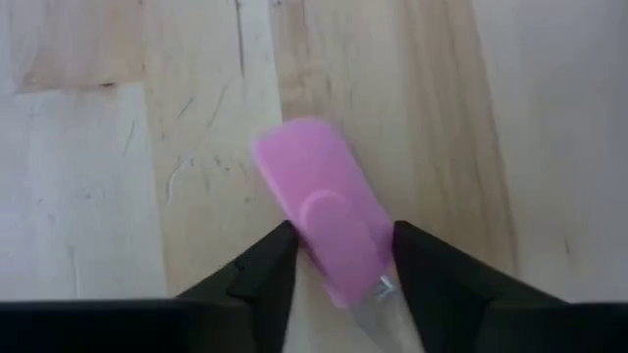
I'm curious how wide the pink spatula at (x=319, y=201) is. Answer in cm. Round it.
3 cm
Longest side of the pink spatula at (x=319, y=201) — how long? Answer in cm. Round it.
6 cm
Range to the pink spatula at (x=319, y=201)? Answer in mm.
99 mm
